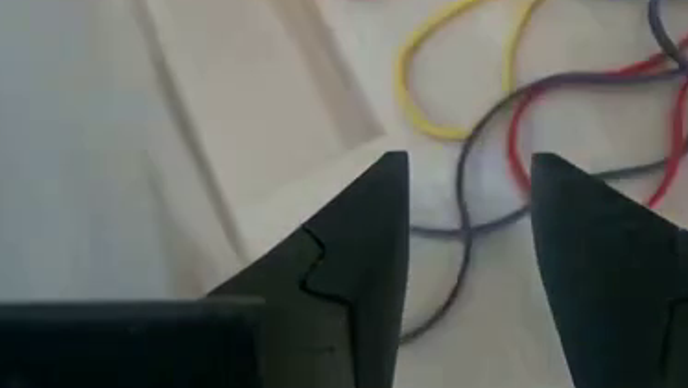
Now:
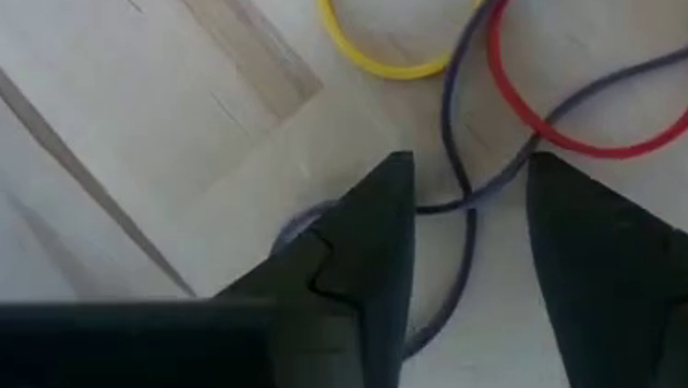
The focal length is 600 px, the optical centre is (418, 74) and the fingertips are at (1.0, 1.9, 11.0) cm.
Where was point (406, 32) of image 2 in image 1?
[449, 107]
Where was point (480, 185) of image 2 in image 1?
[477, 223]
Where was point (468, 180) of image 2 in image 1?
[469, 215]
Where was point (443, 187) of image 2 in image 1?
[451, 219]
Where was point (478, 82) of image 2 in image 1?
[492, 154]
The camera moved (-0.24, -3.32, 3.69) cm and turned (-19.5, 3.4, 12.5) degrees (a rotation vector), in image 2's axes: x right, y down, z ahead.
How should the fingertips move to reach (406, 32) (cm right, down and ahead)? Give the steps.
Match in image 1: (449, 107)
Lens distortion: small
Without the rotation = (449, 107) rotated by (19.5, -3.4, -12.5) degrees = (397, -104)
Shift in y = -104 - 32 = -136 px
Pixels from centre = -104 - 74 = -178 px
Depth = (focal length × move down - pixels from centre × move ahead) / shift = (600 × (-3.32) - (-178) × 3.69) / (-136) = (-1992 - (-656.82)) / (-136) = -1335.18 / (-136) = 9.8 cm
Right of the camera = (x - centre x) × depth / focal length = (406 - 418) × 9.8 / 600 = -0.2 cm
Down from the camera = (y - centre y) × depth / focal length = (32 - 74) × 9.8 / 600 = -0.7 cm
Offset = (right, down, depth) - fingertips = (-0.2, -0.7, 9.8) - (1.0, 1.9, 11.0) = (-1.2, -2.6, -1.2) cm
Would the fingertips close on that exact spot? no
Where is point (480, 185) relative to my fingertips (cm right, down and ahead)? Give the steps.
Match in image 1: (477, 223)
Lens distortion: small
Without the rotation = (477, 223) rotated by (19.5, -3.4, -12.5) degrees = (448, 5)
Shift in y = 5 - 185 = -180 px
Pixels from centre = 5 - 74 = -69 px
Depth = (focal length × move down - pixels from centre × move ahead) / shift = (600 × (-3.32) - (-69) × 3.69) / (-180) = (-1992 - (-254.61)) / (-180) = -1737.39 / (-180) = 9.7 cm
Right of the camera = (x - centre x) × depth / focal length = (480 - 418) × 9.7 / 600 = 1.0 cm
Down from the camera = (y - centre y) × depth / focal length = (185 - 74) × 9.7 / 600 = 1.8 cm
Offset = (right, down, depth) - fingertips = (1.0, 1.8, 9.7) - (1.0, 1.9, 11.0) = (0.0, -0.1, -1.3) cm
Would the fingertips close on that exact spot? yes
